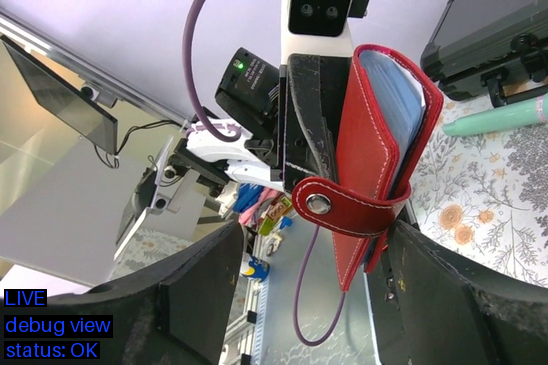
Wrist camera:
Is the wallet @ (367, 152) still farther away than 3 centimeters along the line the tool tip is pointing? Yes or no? No
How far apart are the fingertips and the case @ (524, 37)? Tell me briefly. Approximately 44.4 centimeters.
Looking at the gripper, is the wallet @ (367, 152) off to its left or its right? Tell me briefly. I'd say right.
